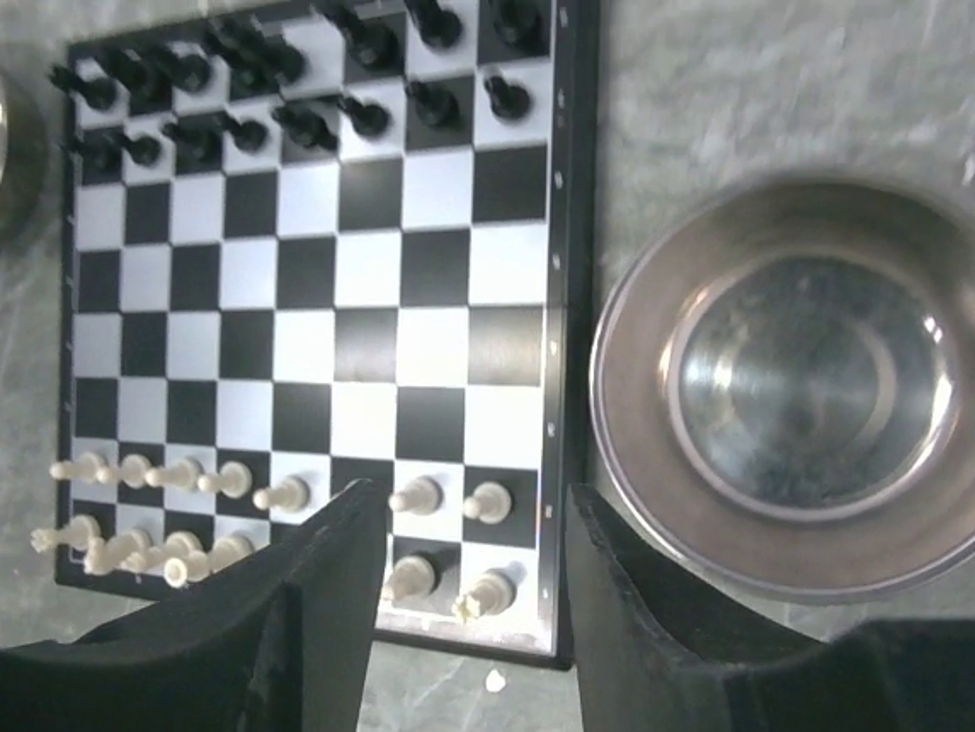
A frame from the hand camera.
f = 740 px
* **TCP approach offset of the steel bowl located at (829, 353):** 10.4 cm
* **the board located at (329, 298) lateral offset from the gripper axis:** Left: 6.9 cm
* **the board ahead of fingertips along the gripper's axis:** 16.1 cm
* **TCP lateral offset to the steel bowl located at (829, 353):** Right: 12.4 cm
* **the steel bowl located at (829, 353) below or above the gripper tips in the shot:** Above
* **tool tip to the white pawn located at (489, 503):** 13.7 cm
